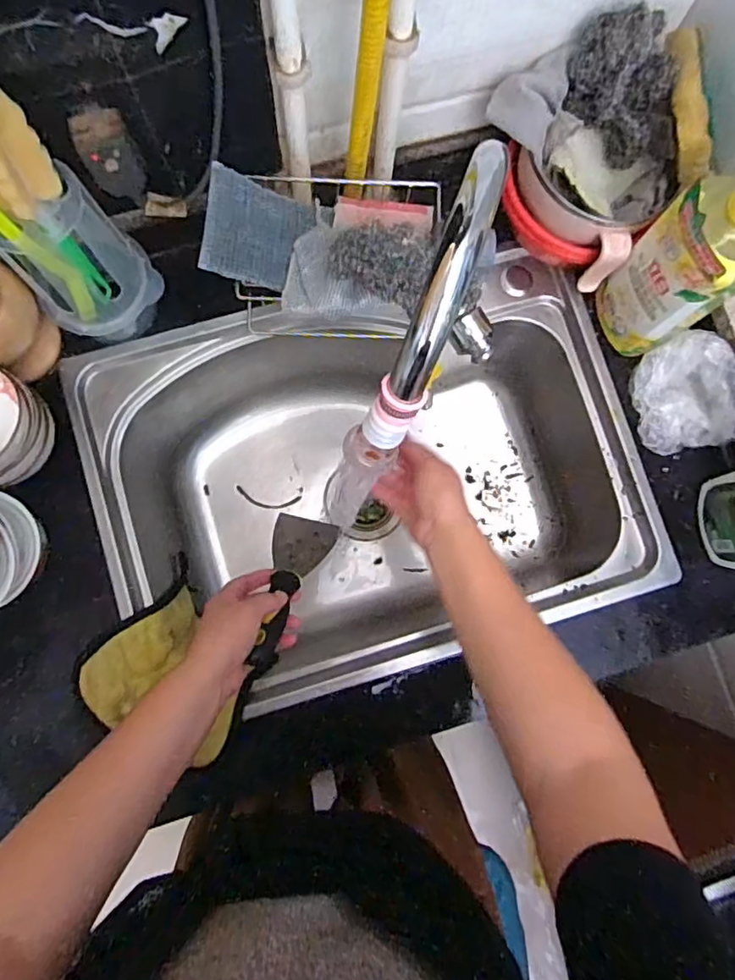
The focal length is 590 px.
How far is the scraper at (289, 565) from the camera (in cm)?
57.8
